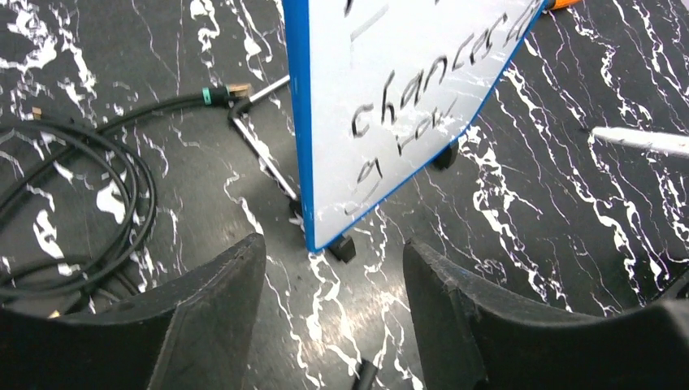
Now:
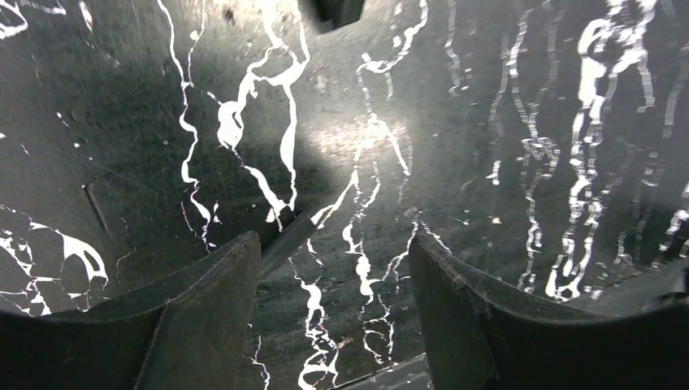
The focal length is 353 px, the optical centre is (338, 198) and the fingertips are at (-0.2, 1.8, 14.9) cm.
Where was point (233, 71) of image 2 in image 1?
[308, 301]
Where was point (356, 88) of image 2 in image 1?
[367, 283]
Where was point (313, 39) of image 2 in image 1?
[338, 271]
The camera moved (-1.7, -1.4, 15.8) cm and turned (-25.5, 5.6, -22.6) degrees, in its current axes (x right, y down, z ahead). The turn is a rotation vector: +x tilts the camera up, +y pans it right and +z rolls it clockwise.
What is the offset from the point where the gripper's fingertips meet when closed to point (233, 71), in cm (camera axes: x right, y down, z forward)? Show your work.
Match in image 1: (308, 301)
Lens distortion: small
Without the rotation = (308, 301) rotated by (25.5, -5.6, 22.6) degrees = (268, 119)
Shift in y = 119 - 71 = 48 px
Pixels from centre = 119 - 198 = -79 px
Depth = (focal length * move down - pixels from centre * move ahead) / shift = (353 * (-1.4) - (-79) * 15.8) / 48 = (-494.2 - (-1248.2)) / 48 = 754 / 48 = 15.7 cm
Right of the camera = (x - centre x) * depth / focal length = (233 - 338) * 15.7 / 353 = -4.7 cm
Down from the camera = (y - centre y) * depth / focal length = (71 - 198) * 15.7 / 353 = -5.6 cm
Offset = (right, down, depth) - fingertips = (-4.7, -5.6, 15.7) - (-0.2, 1.8, 14.9) = (-4.5, -7.4, 0.8) cm
Between the fingers? no
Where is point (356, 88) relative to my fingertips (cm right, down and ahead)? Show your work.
Match in image 1: (367, 283)
Lens distortion: small
Without the rotation = (367, 283) rotated by (25.5, -5.6, 22.6) degrees = (329, 125)
Shift in y = 125 - 88 = 37 px
Pixels from centre = 125 - 198 = -73 px
Depth = (focal length * move down - pixels from centre * move ahead) / shift = (353 * (-1.4) - (-73) * 15.8) / 37 = (-494.2 - (-1153.4)) / 37 = 659.2 / 37 = 17.8 cm
Right of the camera = (x - centre x) * depth / focal length = (356 - 338) * 17.8 / 353 = 0.9 cm
Down from the camera = (y - centre y) * depth / focal length = (88 - 198) * 17.8 / 353 = -5.5 cm
Offset = (right, down, depth) - fingertips = (0.9, -5.5, 17.8) - (-0.2, 1.8, 14.9) = (1.1, -7.3, 2.9) cm
Between the fingers? no
